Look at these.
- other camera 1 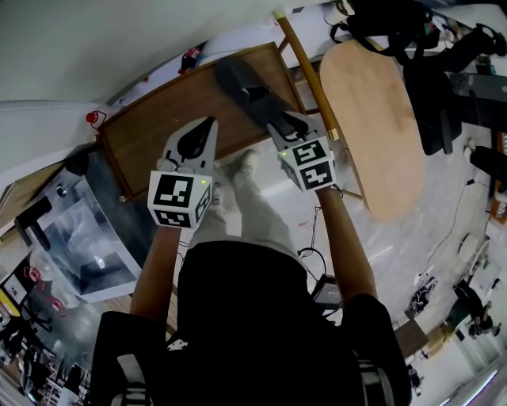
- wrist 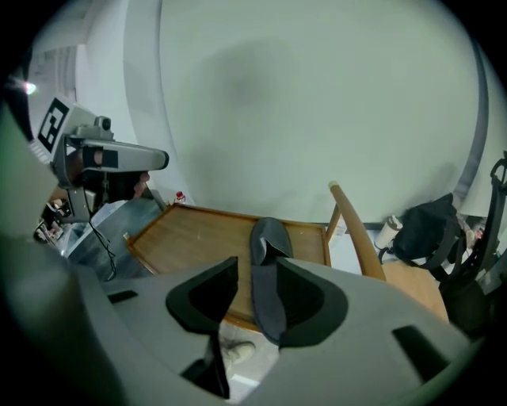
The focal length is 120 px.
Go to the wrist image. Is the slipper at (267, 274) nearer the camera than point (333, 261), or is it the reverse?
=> slipper at (267, 274)
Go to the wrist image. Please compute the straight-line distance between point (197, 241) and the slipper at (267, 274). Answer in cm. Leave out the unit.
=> 24.7
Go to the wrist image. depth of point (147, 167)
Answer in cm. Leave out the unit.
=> 11.0
